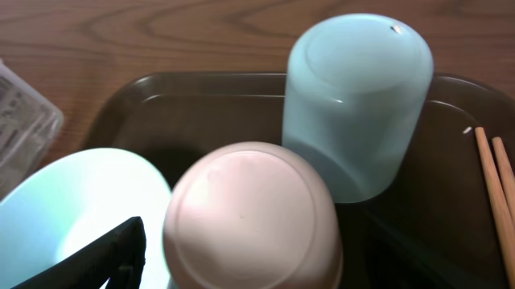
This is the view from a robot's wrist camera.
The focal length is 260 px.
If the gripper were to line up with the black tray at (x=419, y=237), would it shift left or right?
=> right
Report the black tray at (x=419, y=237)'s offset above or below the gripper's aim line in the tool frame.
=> 3.5 cm down
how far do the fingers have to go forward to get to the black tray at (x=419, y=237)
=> 3.6 cm
